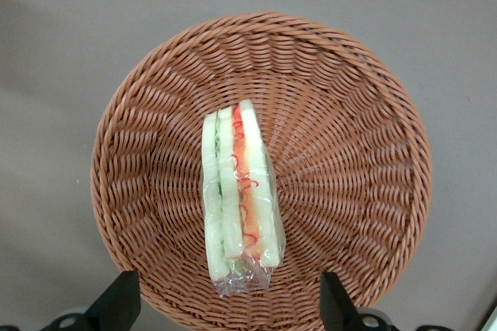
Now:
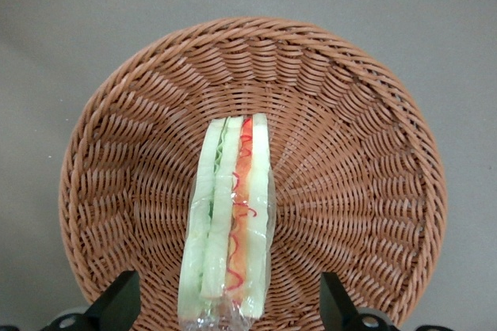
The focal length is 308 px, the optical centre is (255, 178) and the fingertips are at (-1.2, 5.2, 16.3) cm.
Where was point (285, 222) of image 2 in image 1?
[291, 190]
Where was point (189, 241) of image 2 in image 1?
[206, 218]
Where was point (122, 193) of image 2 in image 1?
[145, 197]
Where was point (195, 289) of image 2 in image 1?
[219, 253]
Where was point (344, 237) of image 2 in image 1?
[347, 192]
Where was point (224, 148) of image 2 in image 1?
[221, 136]
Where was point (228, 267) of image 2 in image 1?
[243, 231]
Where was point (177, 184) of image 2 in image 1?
[190, 179]
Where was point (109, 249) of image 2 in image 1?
[145, 247]
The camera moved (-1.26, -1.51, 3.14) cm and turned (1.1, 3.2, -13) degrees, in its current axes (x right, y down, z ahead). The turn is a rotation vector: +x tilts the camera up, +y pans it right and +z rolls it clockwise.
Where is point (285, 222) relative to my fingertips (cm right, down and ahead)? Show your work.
Same point in image 1: (291, 190)
Lens distortion: small
Corrected for the turn = (291, 190) rotated by (-1.1, -3.2, 13) degrees = (270, 202)
Parallax in y = 202 - 222 = -20 px
Pixels from centre = 202 - 178 = 24 px
Depth = (focal length · move down - pixels from centre · move ahead) / parallax = (308 · (-1.51) - 24 · 3.14) / (-20) = (-465.08 - 75.36) / (-20) = -540.44 / (-20) = 27.0 cm
Right of the camera = (x - centre x) · depth / focal length = (285 - 255) · 27.0 / 308 = 2.6 cm
Down from the camera = (y - centre y) · depth / focal length = (222 - 178) · 27.0 / 308 = 3.9 cm
From the fingertips = (right, down, depth) - fingertips = (2.6, 3.9, 27.0) - (-1.2, 5.2, 16.3) = (3.8, -1.3, 10.7) cm
Between the fingers? no
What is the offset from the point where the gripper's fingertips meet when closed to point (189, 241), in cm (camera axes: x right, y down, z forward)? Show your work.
Same point in image 1: (206, 218)
Lens distortion: small
Corrected for the turn = (206, 218) rotated by (-1.1, -3.2, 13) degrees = (180, 210)
Parallax in y = 210 - 241 = -31 px
Pixels from centre = 210 - 178 = 32 px
Depth = (focal length · move down - pixels from centre · move ahead) / parallax = (308 · (-1.51) - 32 · 3.14) / (-31) = (-465.08 - 100.48) / (-31) = -565.56 / (-31) = 18.2 cm
Right of the camera = (x - centre x) · depth / focal length = (189 - 255) · 18.2 / 308 = -3.9 cm
Down from the camera = (y - centre y) · depth / focal length = (241 - 178) · 18.2 / 308 = 3.7 cm
From the fingertips = (right, down, depth) - fingertips = (-3.9, 3.7, 18.2) - (-1.2, 5.2, 16.3) = (-2.7, -1.5, 1.9) cm
Between the fingers? no
